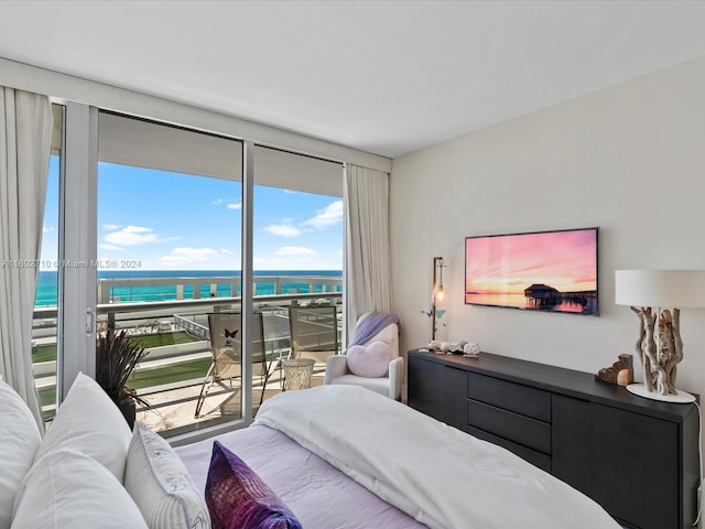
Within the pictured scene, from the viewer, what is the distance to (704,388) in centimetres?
222

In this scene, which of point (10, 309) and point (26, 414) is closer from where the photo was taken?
point (26, 414)

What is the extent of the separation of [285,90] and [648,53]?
2231 millimetres

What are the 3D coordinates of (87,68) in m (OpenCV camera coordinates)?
(-1.66, -1.22, 2.39)

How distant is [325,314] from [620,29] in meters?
3.25

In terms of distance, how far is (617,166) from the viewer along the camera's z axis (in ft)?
8.45

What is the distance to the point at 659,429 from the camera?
1953 mm

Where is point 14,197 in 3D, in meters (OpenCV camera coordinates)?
(-2.02, -0.40, 2.29)

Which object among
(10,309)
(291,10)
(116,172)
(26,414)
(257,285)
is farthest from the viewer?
(257,285)

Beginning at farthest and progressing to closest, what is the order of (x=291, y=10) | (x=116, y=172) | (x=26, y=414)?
(x=116, y=172), (x=291, y=10), (x=26, y=414)

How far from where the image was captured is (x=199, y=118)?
2973 mm

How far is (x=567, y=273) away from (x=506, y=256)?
498 mm

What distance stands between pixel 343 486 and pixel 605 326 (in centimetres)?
217

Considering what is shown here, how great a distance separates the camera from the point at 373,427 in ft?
5.47

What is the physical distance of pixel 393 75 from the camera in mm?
2471

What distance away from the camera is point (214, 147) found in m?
3.32

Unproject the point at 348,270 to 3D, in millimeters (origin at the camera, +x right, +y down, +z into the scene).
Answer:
(-41, 64, 4020)

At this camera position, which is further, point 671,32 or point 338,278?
point 338,278

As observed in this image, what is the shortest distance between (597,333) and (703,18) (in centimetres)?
186

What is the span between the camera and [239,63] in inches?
91.4

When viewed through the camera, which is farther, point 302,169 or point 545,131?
point 302,169

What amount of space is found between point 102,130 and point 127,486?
2574mm

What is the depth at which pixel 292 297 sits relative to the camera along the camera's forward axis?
3906 millimetres
